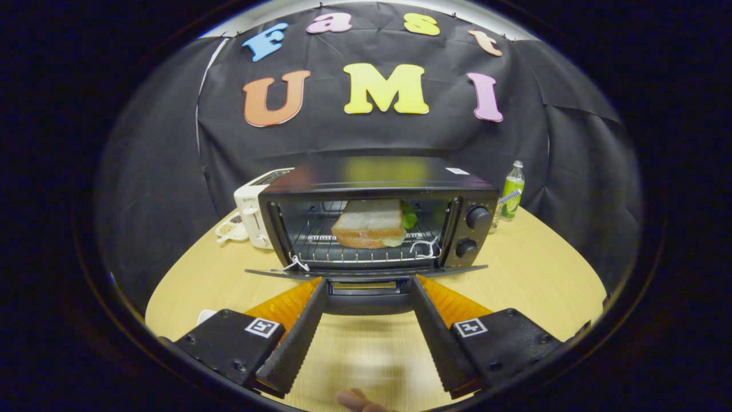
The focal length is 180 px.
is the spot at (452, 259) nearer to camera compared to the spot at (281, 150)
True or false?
True.
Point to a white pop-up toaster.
(253, 212)
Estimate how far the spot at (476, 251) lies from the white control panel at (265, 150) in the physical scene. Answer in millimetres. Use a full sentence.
I don't see a white control panel.
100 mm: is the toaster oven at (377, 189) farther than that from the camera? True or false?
True.
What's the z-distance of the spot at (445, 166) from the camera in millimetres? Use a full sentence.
The spot at (445, 166) lies at roughly 313 mm from the camera.
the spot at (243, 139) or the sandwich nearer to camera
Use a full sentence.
The nearer to the camera, of the spot at (243, 139) and the sandwich, is the sandwich.
